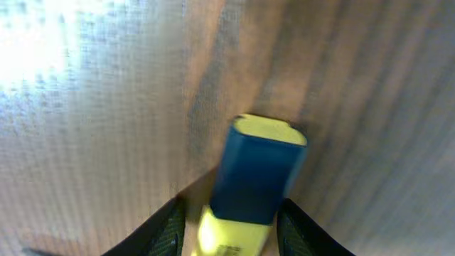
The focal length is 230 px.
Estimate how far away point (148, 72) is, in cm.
7.0
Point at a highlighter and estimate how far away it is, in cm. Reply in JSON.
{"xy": [266, 148], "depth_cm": 6.6}
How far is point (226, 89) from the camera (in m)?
0.07
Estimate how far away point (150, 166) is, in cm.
8.6
